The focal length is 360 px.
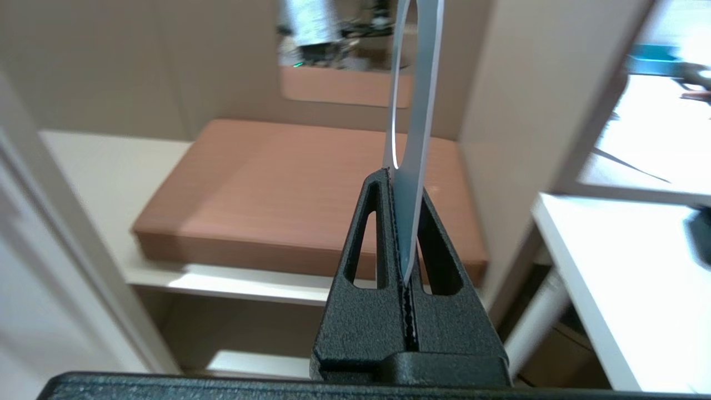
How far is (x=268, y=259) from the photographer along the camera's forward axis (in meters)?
0.689

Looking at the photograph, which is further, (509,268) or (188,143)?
(188,143)

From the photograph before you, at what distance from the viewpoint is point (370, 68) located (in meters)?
0.897

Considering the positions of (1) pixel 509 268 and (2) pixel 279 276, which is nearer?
(1) pixel 509 268

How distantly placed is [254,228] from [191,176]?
219 millimetres

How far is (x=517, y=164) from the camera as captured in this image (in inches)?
22.86

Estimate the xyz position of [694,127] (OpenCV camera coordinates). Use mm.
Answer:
(583, -126, 615)

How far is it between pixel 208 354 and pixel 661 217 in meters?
0.993

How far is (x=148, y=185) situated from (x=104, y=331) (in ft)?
1.251

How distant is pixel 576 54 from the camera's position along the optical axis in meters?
0.428

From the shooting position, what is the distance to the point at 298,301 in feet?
2.243

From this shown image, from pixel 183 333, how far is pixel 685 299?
3.423 ft

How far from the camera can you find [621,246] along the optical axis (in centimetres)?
41.9

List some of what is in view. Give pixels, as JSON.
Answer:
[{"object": "sign", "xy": [413, 111]}]

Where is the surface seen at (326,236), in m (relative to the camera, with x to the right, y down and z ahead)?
(-0.056, 0.067, 0.675)

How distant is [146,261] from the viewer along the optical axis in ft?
2.342

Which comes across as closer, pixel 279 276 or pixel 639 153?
pixel 639 153

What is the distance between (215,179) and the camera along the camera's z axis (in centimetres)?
77.3
